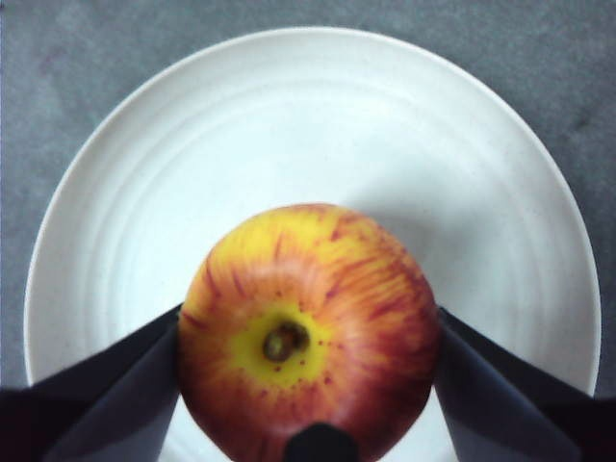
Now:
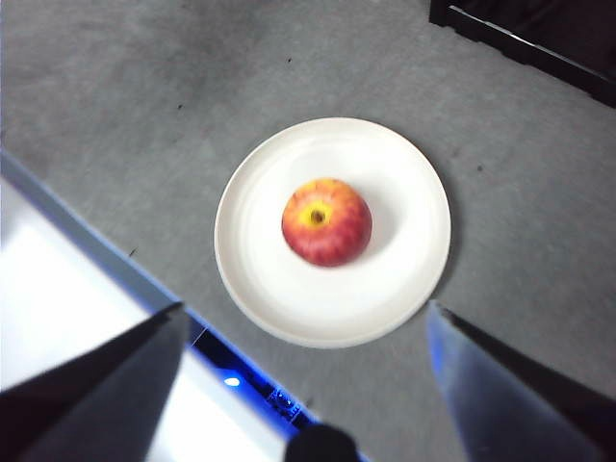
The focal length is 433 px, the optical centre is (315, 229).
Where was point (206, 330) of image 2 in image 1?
out of view
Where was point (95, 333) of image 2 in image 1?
out of view
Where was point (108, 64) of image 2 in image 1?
out of view
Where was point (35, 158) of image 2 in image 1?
out of view
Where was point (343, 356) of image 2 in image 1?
out of view
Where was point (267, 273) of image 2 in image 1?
hidden
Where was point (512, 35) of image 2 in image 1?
out of view
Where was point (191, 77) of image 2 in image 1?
out of view
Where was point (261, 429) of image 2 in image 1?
out of view
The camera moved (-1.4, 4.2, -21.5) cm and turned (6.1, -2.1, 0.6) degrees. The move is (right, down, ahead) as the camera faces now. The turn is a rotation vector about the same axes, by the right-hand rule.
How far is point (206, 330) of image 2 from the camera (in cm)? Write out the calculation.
In image 1: out of view, so can't triangulate
Estimated depth ≈ 38.6 cm
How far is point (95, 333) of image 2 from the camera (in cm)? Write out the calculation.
In image 1: out of view, so can't triangulate
Estimated depth ≈ 40.1 cm
